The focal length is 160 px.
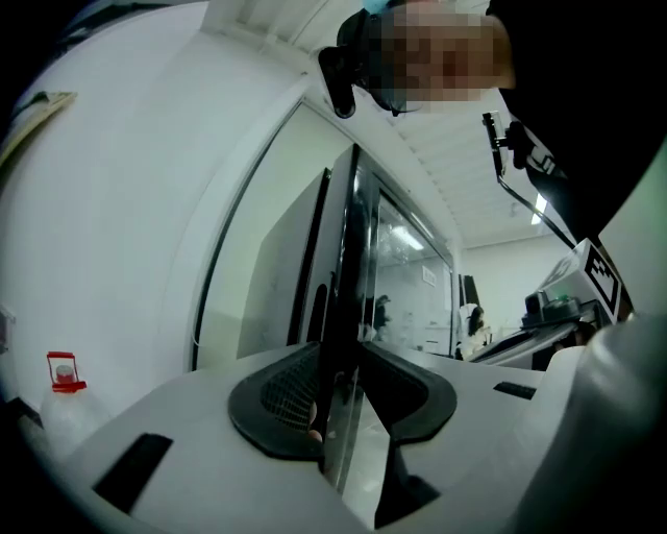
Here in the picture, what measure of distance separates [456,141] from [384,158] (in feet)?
3.537

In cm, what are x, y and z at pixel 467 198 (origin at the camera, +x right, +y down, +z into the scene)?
(252.3, -130.2, 235.7)

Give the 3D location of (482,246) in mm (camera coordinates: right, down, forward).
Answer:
(3941, -535, 3322)

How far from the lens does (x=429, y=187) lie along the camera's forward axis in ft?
7.443

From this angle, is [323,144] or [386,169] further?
[386,169]

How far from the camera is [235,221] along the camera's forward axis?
688 millimetres

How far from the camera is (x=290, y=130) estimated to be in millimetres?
957

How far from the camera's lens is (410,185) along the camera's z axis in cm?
211.6

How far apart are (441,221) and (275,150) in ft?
11.125

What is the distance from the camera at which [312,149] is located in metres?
1.082

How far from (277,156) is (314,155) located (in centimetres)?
33.5

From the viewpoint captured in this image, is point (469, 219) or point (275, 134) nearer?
point (275, 134)

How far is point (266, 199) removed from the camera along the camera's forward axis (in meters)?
0.811

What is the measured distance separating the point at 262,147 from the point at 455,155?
250.9cm

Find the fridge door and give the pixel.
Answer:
[346, 260]

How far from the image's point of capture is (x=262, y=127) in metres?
0.724

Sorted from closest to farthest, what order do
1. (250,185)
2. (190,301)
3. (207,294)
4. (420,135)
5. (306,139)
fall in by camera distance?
(190,301) → (207,294) → (250,185) → (306,139) → (420,135)

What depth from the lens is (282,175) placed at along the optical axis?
35.15 inches
